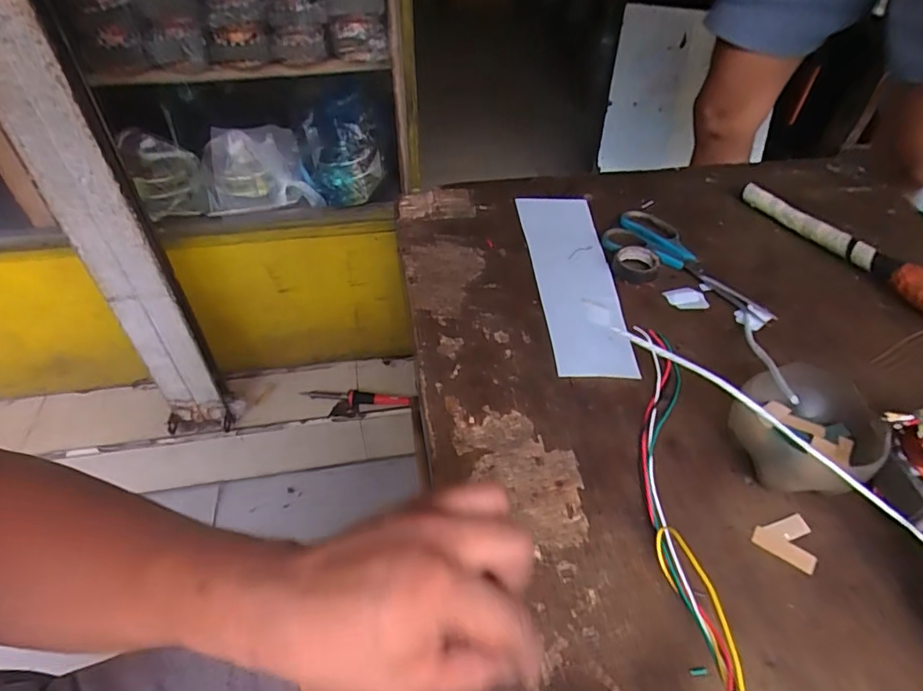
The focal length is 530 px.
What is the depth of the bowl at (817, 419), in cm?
38.7
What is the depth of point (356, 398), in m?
1.023
